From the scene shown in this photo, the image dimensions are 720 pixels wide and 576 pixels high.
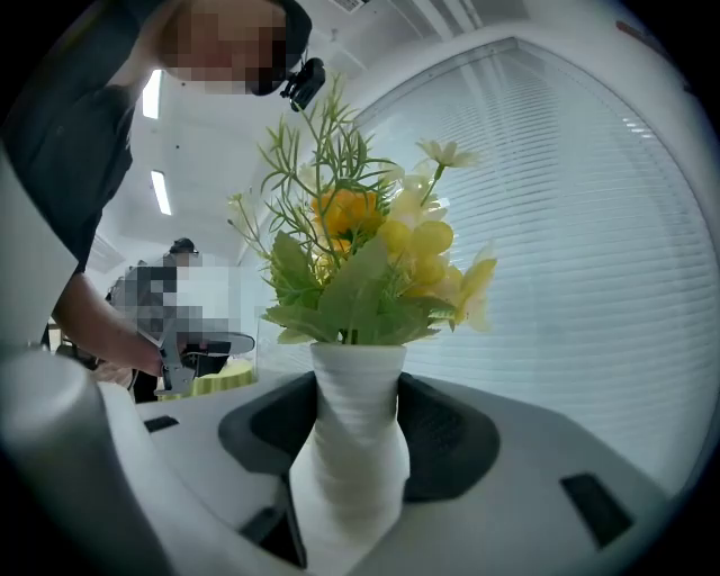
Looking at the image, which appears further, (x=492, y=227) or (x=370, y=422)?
(x=492, y=227)

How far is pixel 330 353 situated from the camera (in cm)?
8.6

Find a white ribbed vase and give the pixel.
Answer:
(352, 449)

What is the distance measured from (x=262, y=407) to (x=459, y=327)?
34.9cm

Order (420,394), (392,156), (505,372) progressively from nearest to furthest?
1. (420,394)
2. (505,372)
3. (392,156)

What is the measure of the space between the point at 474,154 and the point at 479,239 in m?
0.242

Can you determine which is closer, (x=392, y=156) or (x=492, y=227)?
(x=492, y=227)

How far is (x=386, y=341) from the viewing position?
0.311ft

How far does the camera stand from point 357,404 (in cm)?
8.4

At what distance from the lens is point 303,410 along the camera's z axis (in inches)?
3.21

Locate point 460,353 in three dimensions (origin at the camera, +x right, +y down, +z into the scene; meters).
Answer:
(0.198, 0.133, 0.298)

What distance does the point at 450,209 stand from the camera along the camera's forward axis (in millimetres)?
359

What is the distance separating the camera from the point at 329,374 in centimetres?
8.7

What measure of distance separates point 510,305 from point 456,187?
0.987ft

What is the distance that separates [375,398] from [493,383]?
30.4 centimetres

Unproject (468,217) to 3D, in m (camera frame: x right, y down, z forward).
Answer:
(0.238, -0.155, 0.327)

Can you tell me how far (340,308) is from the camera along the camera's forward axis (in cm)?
9.3

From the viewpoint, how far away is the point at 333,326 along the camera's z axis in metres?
0.094
